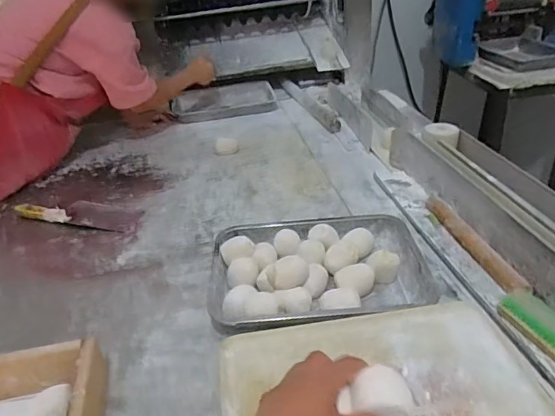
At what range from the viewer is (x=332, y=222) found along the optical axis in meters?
0.96

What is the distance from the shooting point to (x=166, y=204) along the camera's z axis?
1.12 meters

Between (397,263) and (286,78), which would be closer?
(397,263)

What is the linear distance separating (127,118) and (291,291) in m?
1.11

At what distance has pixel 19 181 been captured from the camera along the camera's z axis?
1184 mm

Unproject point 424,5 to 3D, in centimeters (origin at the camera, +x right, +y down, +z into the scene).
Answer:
(63.7, -88.1, 210.0)

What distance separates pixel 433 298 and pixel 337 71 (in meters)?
1.21

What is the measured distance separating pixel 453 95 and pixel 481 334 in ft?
5.84

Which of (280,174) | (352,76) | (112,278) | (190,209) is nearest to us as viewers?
(112,278)

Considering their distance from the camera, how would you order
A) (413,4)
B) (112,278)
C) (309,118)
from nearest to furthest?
(112,278)
(309,118)
(413,4)

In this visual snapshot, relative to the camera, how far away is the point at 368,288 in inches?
30.53

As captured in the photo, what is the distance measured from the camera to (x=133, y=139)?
1522 millimetres

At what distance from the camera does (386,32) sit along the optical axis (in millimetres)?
2197

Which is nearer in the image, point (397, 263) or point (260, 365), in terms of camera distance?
point (260, 365)

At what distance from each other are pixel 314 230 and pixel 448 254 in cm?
24.6

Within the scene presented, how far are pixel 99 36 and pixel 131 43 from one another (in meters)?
0.09

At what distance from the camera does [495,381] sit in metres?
0.53

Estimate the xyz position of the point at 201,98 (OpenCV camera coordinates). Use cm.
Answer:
(-28.1, -40.5, 175.5)

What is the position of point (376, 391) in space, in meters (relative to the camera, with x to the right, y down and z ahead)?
(0.093, 0.173, 0.454)

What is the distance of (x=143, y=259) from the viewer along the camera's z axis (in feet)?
3.05

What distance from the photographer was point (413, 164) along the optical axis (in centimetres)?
112.3

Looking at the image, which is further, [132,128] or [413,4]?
[413,4]

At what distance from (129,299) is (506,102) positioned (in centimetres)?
146.5
